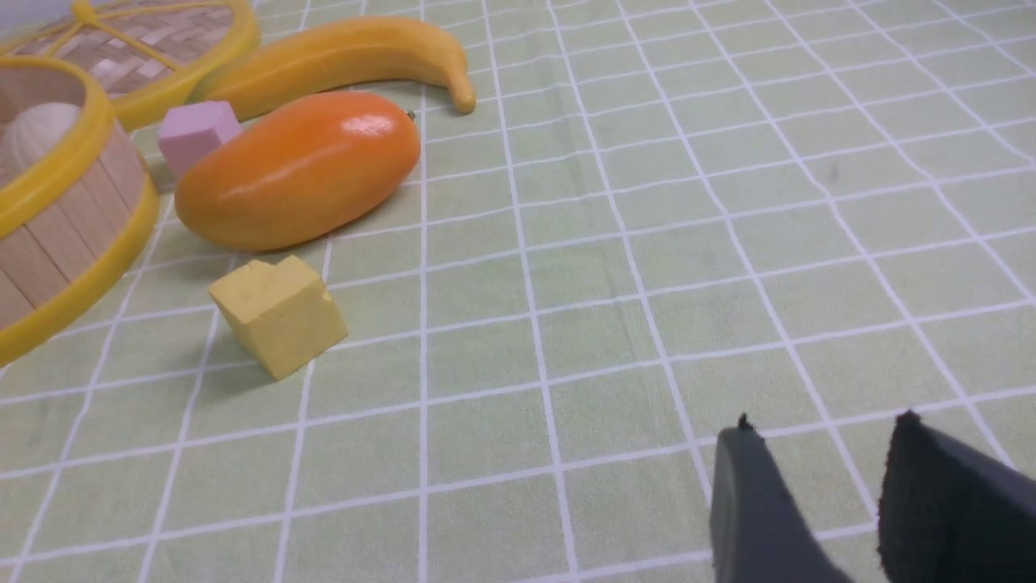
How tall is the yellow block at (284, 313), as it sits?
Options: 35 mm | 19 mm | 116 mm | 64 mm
35 mm
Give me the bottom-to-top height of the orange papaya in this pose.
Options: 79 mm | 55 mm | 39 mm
55 mm
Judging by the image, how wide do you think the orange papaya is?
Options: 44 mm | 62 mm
62 mm
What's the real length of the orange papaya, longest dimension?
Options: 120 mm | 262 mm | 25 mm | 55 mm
120 mm
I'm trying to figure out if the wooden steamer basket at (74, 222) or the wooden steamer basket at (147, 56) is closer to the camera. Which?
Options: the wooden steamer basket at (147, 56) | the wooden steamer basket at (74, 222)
the wooden steamer basket at (74, 222)
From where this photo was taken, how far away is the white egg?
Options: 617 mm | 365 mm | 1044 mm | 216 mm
365 mm
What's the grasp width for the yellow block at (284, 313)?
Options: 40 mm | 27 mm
40 mm
